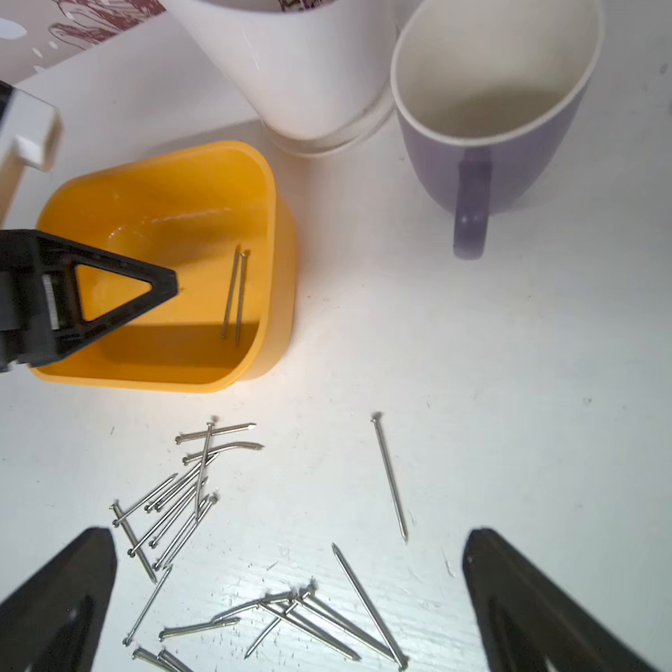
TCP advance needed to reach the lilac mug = 18.8 cm
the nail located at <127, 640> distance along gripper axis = 10.9 cm
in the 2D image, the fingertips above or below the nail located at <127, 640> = above
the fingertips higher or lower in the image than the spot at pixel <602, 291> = lower
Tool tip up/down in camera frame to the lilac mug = up
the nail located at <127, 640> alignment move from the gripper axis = left 13.4 cm; down 26.4 cm
